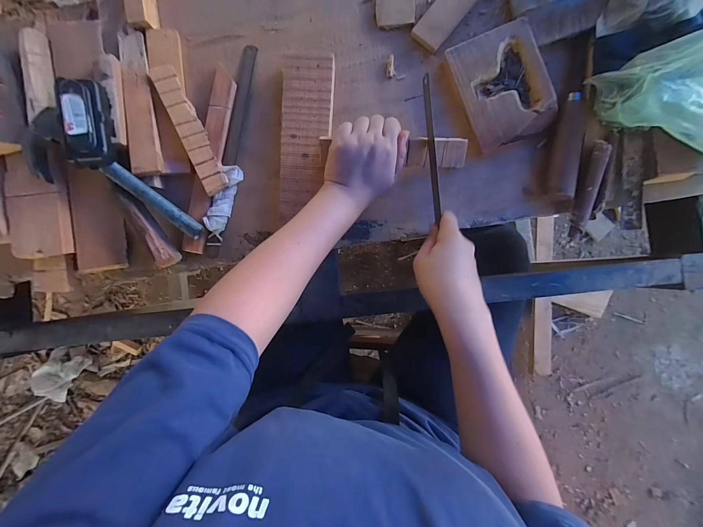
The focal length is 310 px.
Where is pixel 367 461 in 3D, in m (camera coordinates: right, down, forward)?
(0.011, 0.138, 0.215)

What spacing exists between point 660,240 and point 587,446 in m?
0.971

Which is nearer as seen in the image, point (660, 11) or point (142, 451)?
point (142, 451)

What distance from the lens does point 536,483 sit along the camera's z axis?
0.288m

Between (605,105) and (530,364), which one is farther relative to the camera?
(530,364)

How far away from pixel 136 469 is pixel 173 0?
1.962ft

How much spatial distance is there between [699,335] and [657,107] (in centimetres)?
121.4

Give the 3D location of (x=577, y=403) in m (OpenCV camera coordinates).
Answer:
(0.781, 0.481, 1.059)

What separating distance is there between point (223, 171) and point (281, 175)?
86mm

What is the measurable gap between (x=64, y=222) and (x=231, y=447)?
1.340 feet

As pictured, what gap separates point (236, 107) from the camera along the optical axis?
438mm

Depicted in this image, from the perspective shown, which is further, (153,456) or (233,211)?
(233,211)

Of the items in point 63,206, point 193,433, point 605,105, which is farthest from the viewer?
point 63,206

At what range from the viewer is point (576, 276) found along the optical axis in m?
0.411

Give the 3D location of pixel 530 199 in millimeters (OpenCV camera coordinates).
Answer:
(239, -86, 409)

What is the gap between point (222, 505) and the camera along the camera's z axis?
167 mm

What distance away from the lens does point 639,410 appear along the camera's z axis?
1.056 meters

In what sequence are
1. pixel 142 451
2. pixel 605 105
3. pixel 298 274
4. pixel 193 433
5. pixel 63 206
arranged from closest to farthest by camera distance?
1. pixel 142 451
2. pixel 193 433
3. pixel 298 274
4. pixel 605 105
5. pixel 63 206

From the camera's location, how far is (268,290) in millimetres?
305

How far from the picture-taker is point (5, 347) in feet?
1.546

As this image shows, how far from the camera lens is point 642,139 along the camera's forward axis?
0.381 m

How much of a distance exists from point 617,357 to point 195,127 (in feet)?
4.578

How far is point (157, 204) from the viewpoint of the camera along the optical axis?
399mm
